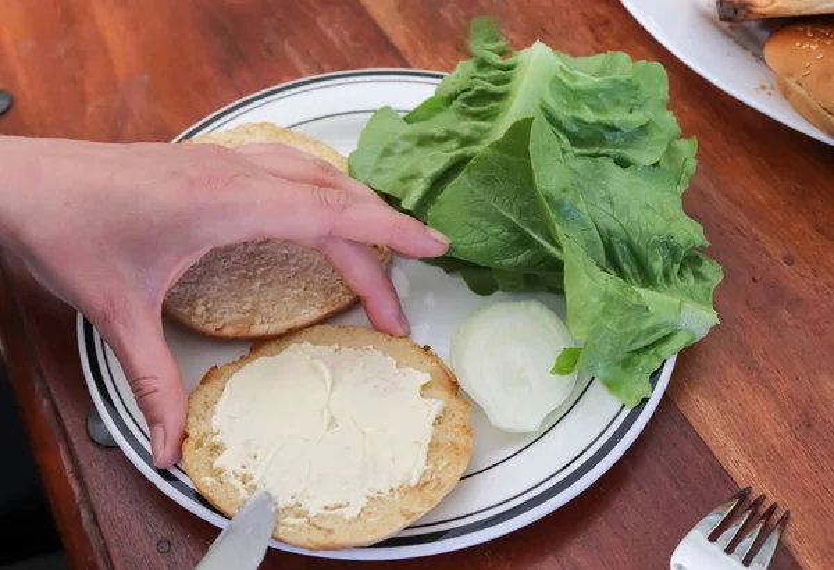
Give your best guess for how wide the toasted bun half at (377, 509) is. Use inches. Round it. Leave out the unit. 4
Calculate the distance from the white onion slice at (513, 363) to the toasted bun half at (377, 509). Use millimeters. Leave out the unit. 84
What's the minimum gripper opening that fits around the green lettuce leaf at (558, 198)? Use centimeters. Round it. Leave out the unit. 11
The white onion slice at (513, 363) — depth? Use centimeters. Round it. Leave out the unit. 47
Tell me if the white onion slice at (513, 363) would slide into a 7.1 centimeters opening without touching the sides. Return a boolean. true
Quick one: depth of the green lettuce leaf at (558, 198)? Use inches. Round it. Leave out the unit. 18
